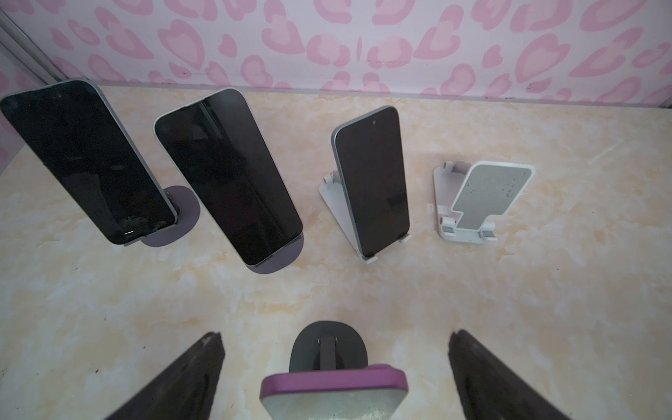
The remaining forward travel before the fingers are even with the phone at [66, 123] is 15.5 centimetres.
Projected onto the approach axis, the distance from the fingertips to the black stand at [330, 347] comes to 9.4 centimetres.
To line the gripper up with the phone at [66, 123], it should move 24.0 centimetres left and 6.0 centimetres up.
Measured left/right from the fingertips, the black stand at [330, 347] sits 0.5 centimetres left.
